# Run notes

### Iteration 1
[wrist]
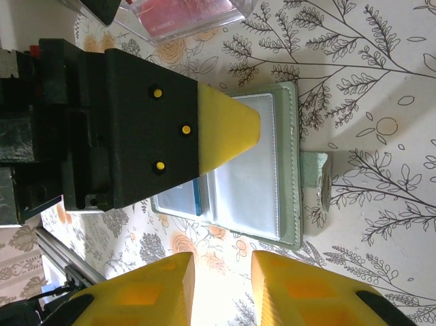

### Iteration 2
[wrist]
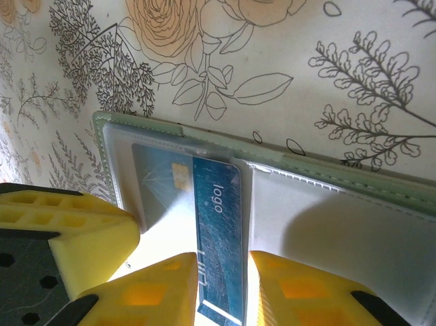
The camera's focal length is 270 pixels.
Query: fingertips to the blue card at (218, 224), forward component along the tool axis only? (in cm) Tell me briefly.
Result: Looks like 1.4 cm.
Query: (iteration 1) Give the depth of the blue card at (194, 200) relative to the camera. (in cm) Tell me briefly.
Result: The camera is 21.6 cm from the blue card at (194, 200).
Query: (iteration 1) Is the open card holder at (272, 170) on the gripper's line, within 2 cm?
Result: No.
